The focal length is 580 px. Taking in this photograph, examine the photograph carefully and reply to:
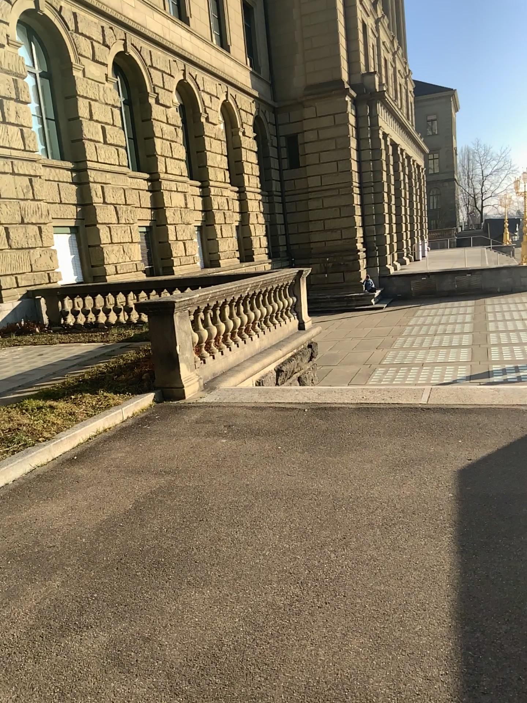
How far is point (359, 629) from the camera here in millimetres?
2285

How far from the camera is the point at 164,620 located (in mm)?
2434

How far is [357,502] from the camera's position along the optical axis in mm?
3400

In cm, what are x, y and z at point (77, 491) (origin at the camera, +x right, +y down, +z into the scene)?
(-126, 100, 396)

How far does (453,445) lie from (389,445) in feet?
1.44

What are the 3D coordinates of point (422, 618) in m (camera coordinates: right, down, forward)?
(0.64, 1.09, 2.31)

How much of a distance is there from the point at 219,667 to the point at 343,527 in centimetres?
117

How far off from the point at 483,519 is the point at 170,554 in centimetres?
163

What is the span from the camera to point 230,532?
10.4 feet

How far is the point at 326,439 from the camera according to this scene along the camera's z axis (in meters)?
4.53

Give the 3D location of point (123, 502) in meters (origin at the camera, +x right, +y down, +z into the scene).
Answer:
(-0.88, 1.01, 3.70)

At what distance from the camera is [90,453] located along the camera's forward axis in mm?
4926

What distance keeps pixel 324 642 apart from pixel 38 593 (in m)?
1.37

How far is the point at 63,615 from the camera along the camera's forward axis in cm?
254

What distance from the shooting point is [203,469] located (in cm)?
416

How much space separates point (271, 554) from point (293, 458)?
1.34 metres

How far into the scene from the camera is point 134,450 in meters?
4.82
